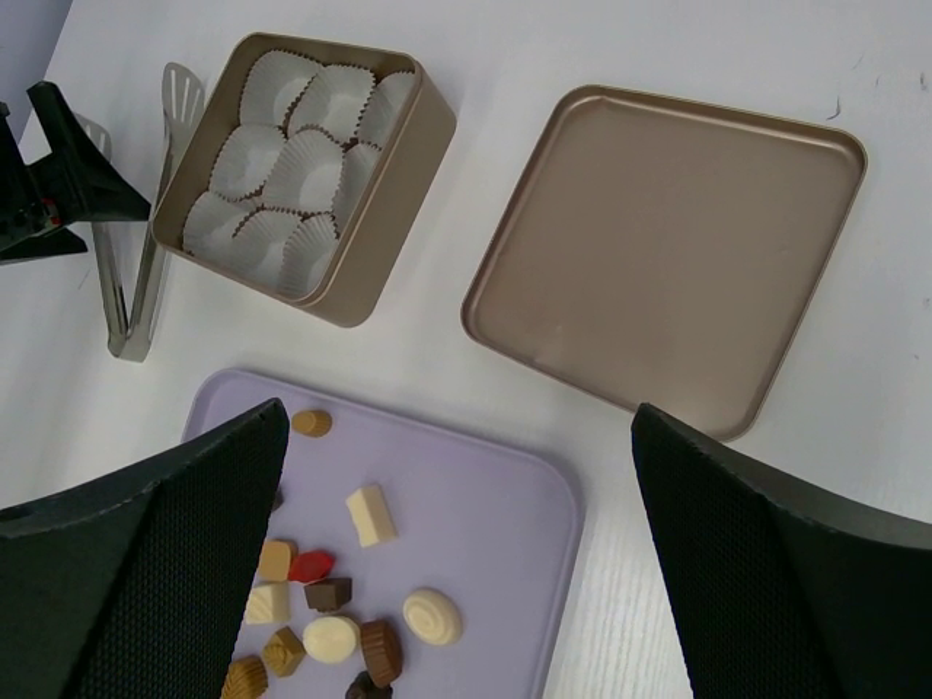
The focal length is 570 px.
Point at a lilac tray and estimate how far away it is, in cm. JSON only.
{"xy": [487, 516], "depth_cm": 34.3}
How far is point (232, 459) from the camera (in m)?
0.116
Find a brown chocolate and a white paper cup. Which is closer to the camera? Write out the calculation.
Brown chocolate: pixel (383, 656), depth ≈ 32.8 cm
White paper cup: pixel (280, 76), depth ≈ 46.0 cm
Compare the depths: 32.8 < 46.0
Closer: brown chocolate
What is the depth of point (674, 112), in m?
0.359
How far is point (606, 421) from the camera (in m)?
0.332
